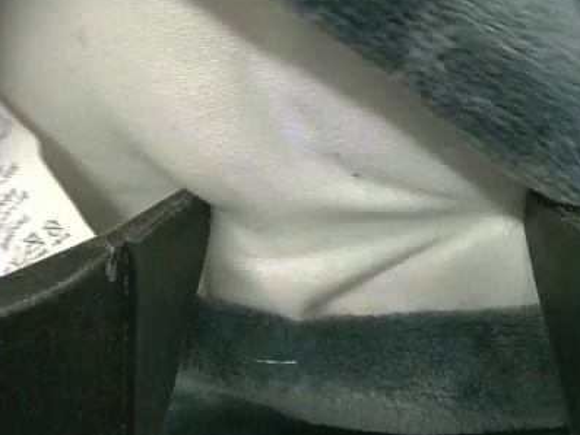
How should I move, left or right, to get my gripper in line with the care label at (12, 203)? left
If I'm looking through this camera, how far away is the white pillow at (304, 145)? [cm] Round it. Just the number. 13
At what distance from the camera does the care label at (12, 203) appear? [cm] Round it. Just the number. 13
Where does the white pillow at (304, 145) sit, left or right, with respect to the gripper? left
